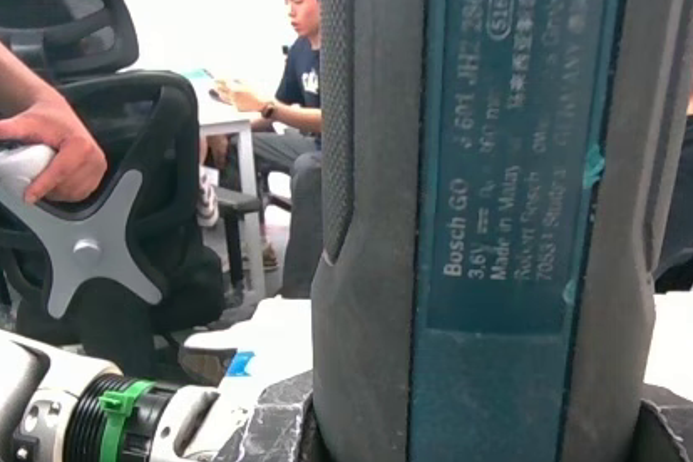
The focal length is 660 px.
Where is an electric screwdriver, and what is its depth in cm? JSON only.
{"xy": [509, 56], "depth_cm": 5.5}
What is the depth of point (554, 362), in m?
0.063
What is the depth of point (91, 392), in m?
0.320
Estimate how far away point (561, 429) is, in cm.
6.6
